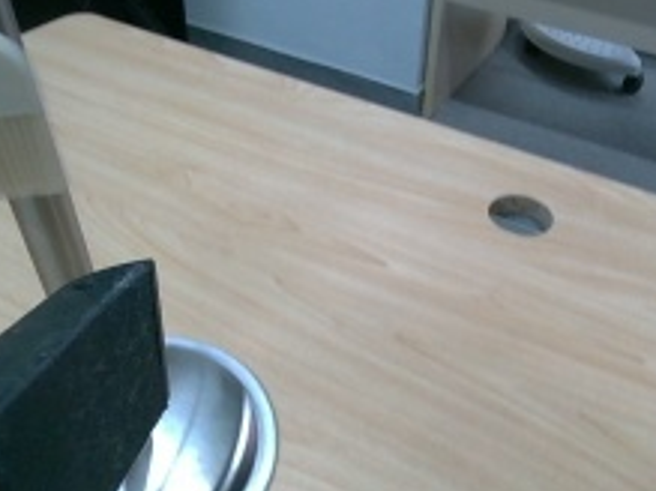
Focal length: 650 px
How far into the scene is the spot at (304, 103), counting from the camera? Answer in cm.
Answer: Its depth is about 61.3 cm.
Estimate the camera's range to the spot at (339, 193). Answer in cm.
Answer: 50.8 cm or so.
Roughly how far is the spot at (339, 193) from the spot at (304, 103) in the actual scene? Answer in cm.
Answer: I'd say 14.3 cm.
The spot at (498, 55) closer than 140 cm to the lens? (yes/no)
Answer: No
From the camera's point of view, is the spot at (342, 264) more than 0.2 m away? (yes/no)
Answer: Yes
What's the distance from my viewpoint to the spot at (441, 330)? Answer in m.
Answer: It's roughly 0.403 m from the lens.
